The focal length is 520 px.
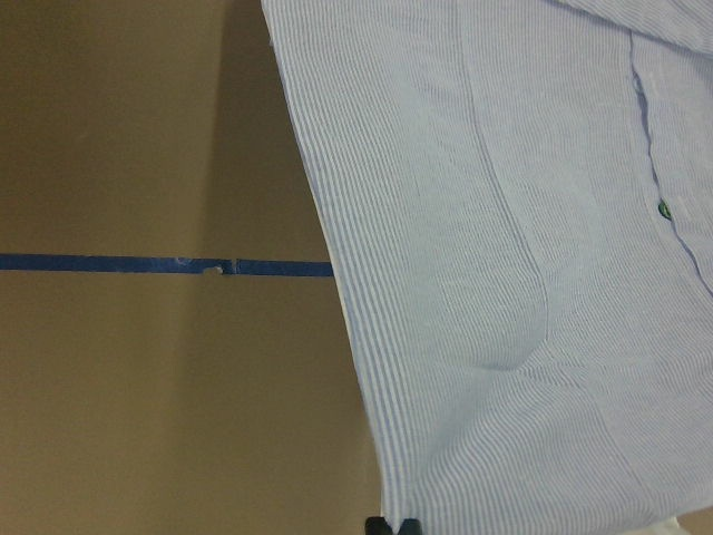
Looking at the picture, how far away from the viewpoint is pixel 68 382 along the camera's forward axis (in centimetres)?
32.0

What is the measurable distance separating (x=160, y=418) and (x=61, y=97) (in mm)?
205

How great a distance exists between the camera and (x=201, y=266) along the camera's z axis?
0.335 m

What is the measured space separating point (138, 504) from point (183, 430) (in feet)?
0.179

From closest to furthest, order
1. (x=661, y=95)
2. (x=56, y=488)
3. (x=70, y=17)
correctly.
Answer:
(x=70, y=17) < (x=56, y=488) < (x=661, y=95)

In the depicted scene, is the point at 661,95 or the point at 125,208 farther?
the point at 661,95

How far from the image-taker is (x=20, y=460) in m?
0.318

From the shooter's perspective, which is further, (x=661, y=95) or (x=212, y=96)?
(x=661, y=95)

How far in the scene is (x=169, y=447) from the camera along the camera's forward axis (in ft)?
1.115

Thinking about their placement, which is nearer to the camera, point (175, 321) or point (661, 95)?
point (175, 321)

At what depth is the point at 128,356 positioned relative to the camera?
0.327m

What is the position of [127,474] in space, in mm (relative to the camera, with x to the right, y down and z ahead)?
(-148, 131, 333)

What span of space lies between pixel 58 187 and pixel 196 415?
16.5cm

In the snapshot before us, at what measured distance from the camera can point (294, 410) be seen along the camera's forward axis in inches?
14.05

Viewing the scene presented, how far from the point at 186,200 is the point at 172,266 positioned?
0.044 m

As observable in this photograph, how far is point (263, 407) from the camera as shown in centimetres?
35.2

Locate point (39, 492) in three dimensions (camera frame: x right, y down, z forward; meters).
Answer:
(-0.198, 0.138, 0.321)

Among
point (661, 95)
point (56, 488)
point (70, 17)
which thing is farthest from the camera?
point (661, 95)

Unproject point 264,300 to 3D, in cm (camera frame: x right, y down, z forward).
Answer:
(-6.1, 2.0, 34.4)

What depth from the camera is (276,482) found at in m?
0.362

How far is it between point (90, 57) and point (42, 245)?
0.379 ft

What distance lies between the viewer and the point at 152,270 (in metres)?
0.328

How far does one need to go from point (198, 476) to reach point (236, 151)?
0.217 m
